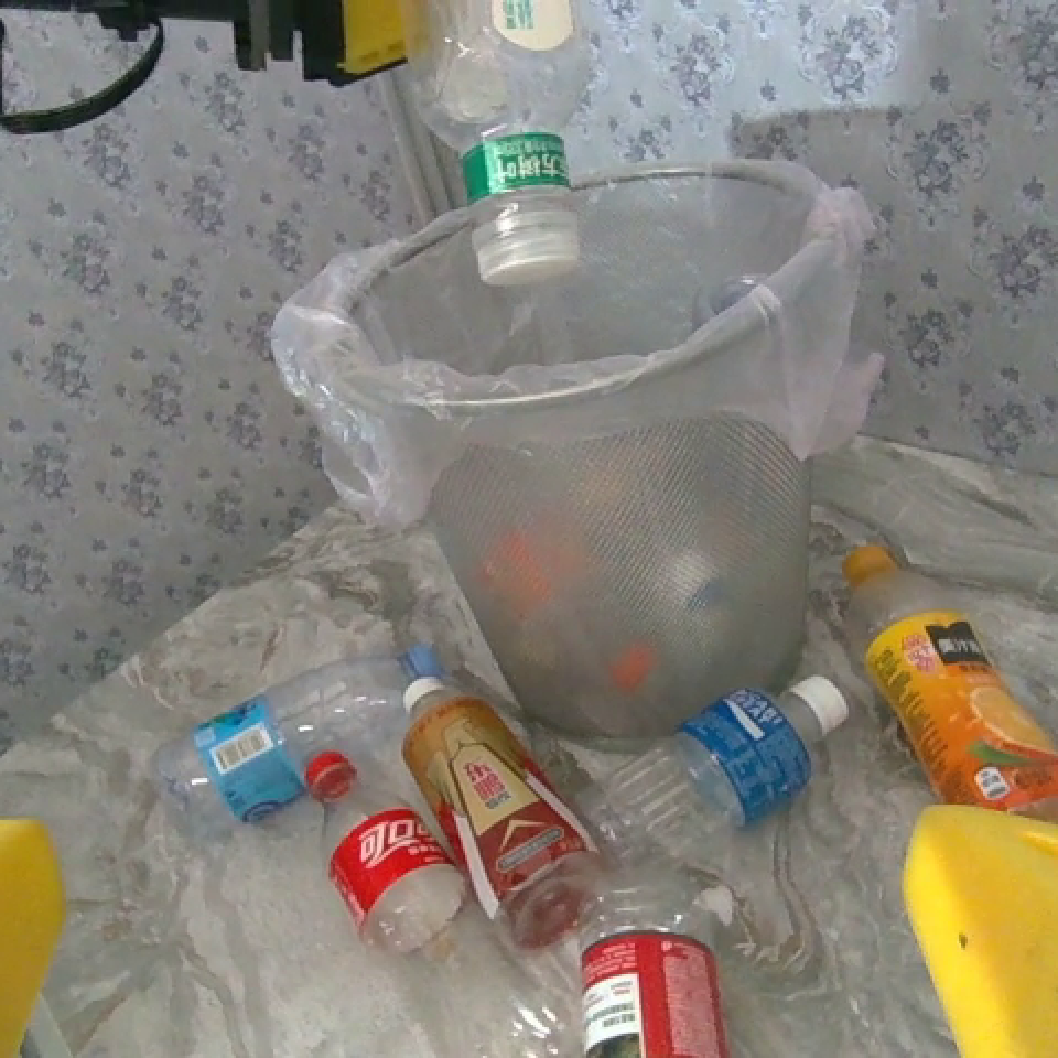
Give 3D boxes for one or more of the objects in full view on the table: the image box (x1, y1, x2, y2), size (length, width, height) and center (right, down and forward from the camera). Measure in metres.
- plastic bottle blue label: [681, 690, 811, 824], [0.049, 0.046, 0.065], [0.123, 0.132, 0.478] m
- plastic bottle blue label: [194, 697, 304, 822], [0.049, 0.045, 0.070], [-0.177, 0.160, 0.554] m

